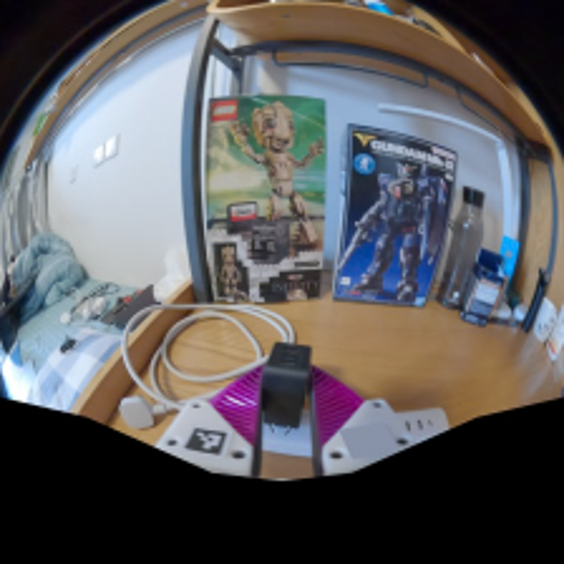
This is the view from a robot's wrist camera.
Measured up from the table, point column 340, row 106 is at 40.2 cm.
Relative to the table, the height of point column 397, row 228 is 15.0 cm.
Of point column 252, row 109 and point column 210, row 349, point column 210, row 349 is lower.
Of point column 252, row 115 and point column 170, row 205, point column 170, row 205 is lower.
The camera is 21.3 cm above the table.
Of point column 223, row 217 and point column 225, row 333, point column 225, row 333 is lower.
